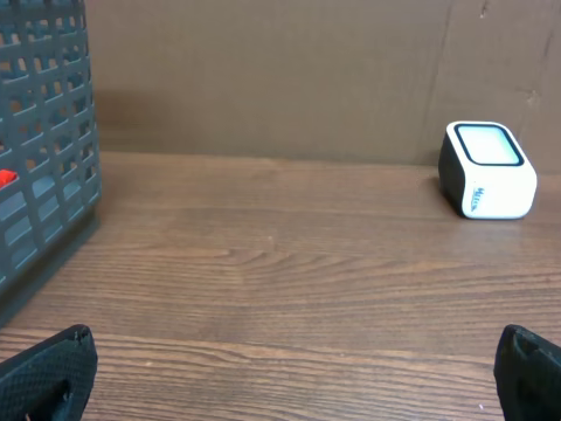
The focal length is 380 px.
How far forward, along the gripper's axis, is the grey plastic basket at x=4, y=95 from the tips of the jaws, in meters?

Approx. 0.198 meters

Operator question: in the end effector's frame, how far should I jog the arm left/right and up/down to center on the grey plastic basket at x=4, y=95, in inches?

Left 7.8 inches, up 1.2 inches

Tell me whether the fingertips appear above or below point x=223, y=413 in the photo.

Above

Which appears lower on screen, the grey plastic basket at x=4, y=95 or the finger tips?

The finger tips

